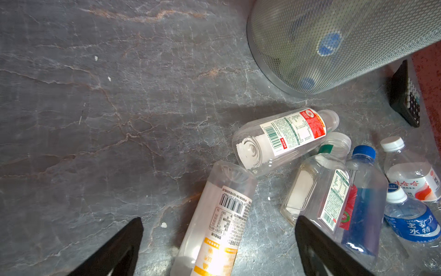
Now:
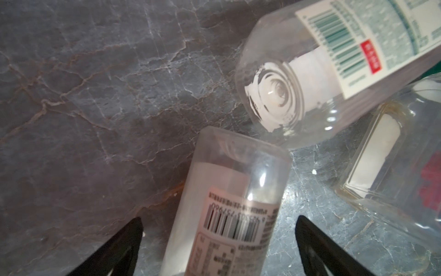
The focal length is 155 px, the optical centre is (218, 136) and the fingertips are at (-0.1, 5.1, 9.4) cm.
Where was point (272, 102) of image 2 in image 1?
[249, 154]
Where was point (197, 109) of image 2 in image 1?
[209, 152]
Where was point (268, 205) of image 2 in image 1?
[247, 198]
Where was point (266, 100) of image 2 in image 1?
[246, 152]
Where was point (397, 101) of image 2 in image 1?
[309, 164]
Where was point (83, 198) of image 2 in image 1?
[134, 195]
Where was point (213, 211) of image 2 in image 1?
[224, 196]
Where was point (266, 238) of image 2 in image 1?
[245, 215]
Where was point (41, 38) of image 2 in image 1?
[136, 103]
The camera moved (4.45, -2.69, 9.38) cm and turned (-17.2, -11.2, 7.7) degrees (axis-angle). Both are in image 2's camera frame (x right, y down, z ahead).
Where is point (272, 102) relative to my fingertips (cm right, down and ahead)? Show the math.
Match in image 1: (249, 154)
Lens distortion: small
With the camera's turn undone = (249, 154) rotated by (17.2, 11.2, -7.7) degrees = (282, 100)
Disparity in x = 282 − 272 = 10 px
Pixels from centre = 282 − 218 = 64 px
Depth = (focal length × move right − pixels from centre × move ahead) / disparity = (155 × 4.45 − 64 × 9.38) / 10 = (689.75 − 600.32) / 10 = 89.43 / 10 = 8.9 cm
Right of the camera = (x − centre x) × depth / focal length = (272 − 218) × 8.9 / 155 = 3.1 cm
Down from the camera = (y − centre y) × depth / focal length = (102 − 136) × 8.9 / 155 = -2.0 cm
From the fingertips = (right, down, depth) − fingertips = (3.1, -2.0, 8.9) − (-0.1, 5.1, 9.4) = (3.2, -7.1, -0.5) cm
Would closing now pinch that exact spot? no
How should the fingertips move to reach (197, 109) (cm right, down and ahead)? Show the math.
Match in image 1: (209, 152)
Lens distortion: small
With the camera's turn undone = (209, 152) rotated by (17.2, 11.2, -7.7) degrees = (239, 104)
Disparity in x = 239 − 197 = 42 px
Pixels from centre = 239 − 218 = 21 px
Depth = (focal length × move right − pixels from centre × move ahead) / disparity = (155 × 4.45 − 21 × 9.38) / 42 = (689.75 − 196.98) / 42 = 492.77 / 42 = 11.7 cm
Right of the camera = (x − centre x) × depth / focal length = (197 − 218) × 11.7 / 155 = -1.6 cm
Down from the camera = (y − centre y) × depth / focal length = (109 − 136) × 11.7 / 155 = -2.0 cm
From the fingertips = (right, down, depth) − fingertips = (-1.6, -2.0, 11.7) − (-0.1, 5.1, 9.4) = (-1.5, -7.1, 2.3) cm
Would closing now pinch that exact spot? no
